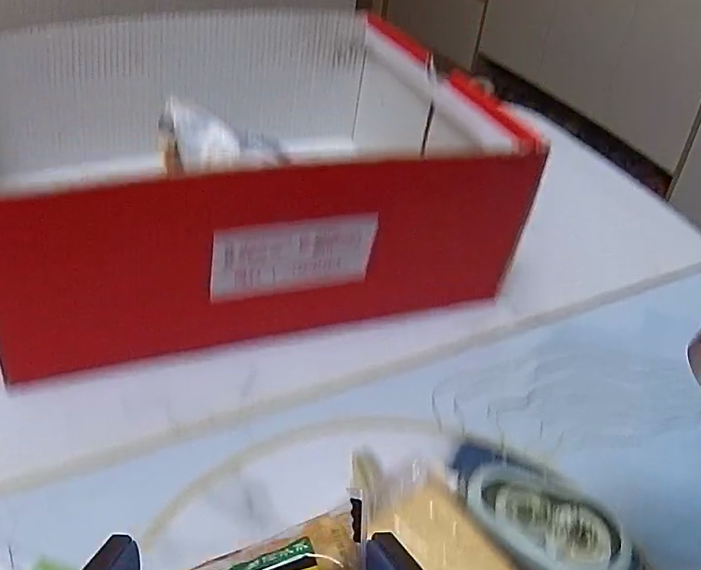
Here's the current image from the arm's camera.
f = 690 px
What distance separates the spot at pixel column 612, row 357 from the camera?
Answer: 405 mm
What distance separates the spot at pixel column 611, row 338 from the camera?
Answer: 421 mm
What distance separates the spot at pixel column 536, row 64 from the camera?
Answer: 2519 mm
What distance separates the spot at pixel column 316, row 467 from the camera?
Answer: 304 mm
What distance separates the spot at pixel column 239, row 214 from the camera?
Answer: 297 mm
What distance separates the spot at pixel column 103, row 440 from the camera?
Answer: 294 mm
